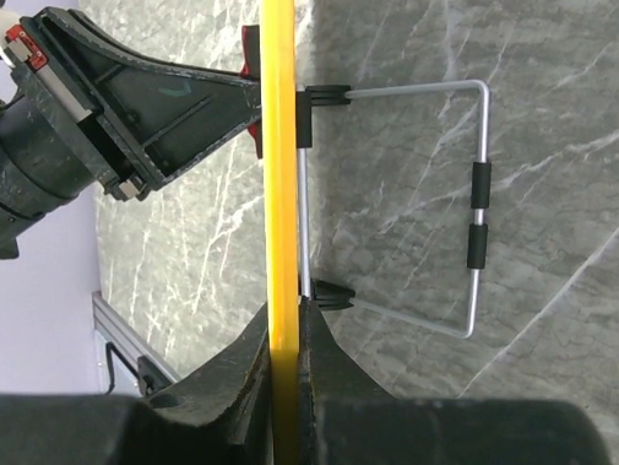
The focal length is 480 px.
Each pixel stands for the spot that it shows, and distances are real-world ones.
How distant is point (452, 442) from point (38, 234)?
84.1 cm

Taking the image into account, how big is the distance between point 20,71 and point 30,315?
679 millimetres

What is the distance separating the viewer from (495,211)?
0.901 feet

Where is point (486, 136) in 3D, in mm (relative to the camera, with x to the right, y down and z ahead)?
(99, -53, 271)

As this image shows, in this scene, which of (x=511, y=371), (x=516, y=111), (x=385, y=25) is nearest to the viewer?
(x=516, y=111)

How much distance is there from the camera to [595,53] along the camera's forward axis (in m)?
0.226

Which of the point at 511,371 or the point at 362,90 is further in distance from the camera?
the point at 362,90

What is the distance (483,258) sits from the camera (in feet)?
0.925

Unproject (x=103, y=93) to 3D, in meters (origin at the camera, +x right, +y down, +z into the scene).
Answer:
(-0.104, -0.070, 0.245)

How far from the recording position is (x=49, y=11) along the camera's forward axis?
22.8 cm

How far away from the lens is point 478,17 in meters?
0.264

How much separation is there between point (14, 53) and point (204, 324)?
387mm

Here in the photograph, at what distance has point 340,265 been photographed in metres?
0.375

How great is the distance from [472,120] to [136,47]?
1.427ft

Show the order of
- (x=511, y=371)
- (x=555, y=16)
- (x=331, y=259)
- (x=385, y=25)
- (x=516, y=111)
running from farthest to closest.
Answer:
(x=331, y=259), (x=385, y=25), (x=511, y=371), (x=516, y=111), (x=555, y=16)

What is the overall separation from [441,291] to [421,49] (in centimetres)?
15.0

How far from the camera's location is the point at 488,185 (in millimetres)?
273

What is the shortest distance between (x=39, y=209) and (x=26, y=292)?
593 mm

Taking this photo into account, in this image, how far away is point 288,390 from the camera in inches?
3.08

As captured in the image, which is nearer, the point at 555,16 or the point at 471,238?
the point at 555,16

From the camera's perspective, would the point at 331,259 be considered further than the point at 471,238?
Yes

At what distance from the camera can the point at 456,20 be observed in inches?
10.76

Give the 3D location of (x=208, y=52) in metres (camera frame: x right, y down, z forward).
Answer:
(-0.094, -0.169, 0.456)
